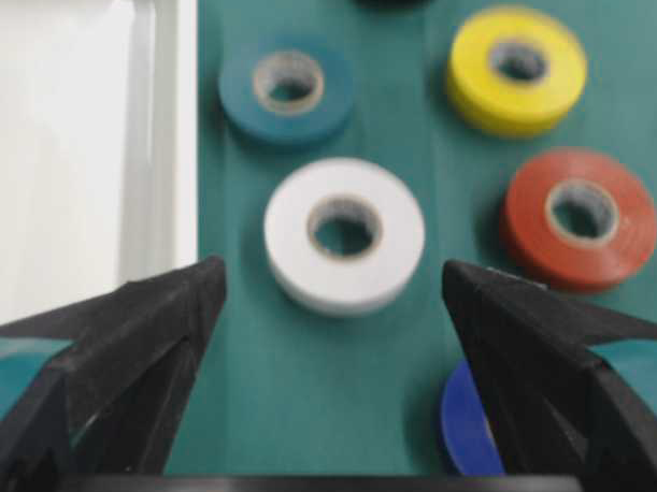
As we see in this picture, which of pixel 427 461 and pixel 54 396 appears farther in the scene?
pixel 427 461

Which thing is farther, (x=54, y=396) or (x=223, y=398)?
(x=223, y=398)

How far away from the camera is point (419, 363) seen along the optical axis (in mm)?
317

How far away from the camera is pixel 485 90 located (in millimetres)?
366

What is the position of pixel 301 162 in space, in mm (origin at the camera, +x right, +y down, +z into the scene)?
(-14, -44, 360)

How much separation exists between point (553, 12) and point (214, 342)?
0.290 metres

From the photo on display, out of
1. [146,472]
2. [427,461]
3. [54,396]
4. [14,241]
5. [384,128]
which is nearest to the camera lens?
[54,396]

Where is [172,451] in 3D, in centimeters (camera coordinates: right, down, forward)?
(-6.7, 8.8, 29.3)

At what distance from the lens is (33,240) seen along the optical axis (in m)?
0.325

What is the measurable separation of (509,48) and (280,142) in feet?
0.466

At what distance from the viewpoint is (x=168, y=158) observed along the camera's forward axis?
32.1 centimetres

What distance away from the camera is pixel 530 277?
1.106 ft

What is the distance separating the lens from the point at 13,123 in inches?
13.71

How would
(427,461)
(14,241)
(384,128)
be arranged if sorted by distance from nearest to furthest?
1. (427,461)
2. (14,241)
3. (384,128)

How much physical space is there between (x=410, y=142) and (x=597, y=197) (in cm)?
9.9

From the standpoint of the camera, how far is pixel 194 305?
0.147m

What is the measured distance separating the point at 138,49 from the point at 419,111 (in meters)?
0.161

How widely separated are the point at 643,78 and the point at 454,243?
0.549 feet

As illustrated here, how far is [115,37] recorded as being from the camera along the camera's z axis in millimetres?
377

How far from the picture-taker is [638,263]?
326mm

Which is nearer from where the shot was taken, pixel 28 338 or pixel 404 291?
pixel 28 338

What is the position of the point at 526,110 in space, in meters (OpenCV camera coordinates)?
(0.105, -0.072, 0.365)

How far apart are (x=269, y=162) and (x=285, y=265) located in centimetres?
7.0
